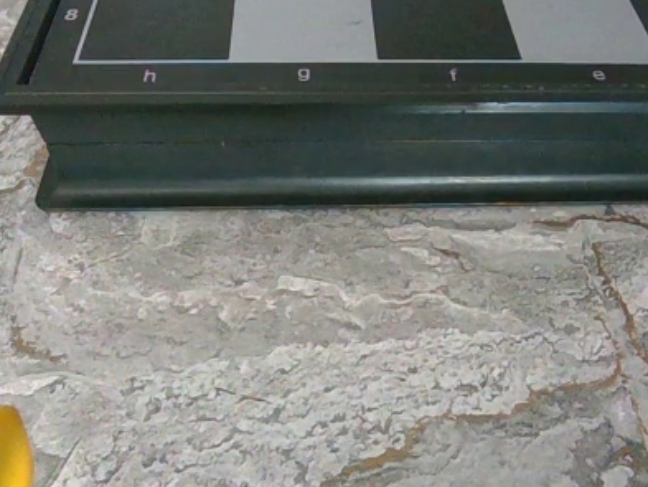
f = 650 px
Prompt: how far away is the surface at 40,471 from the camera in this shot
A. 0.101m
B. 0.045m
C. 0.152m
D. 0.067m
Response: C

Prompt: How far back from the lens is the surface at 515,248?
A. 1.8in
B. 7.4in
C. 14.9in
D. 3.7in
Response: B

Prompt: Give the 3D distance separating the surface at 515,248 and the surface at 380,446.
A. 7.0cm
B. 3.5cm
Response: A

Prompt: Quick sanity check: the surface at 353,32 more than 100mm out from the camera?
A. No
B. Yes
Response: B

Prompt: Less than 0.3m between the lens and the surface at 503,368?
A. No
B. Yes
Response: B

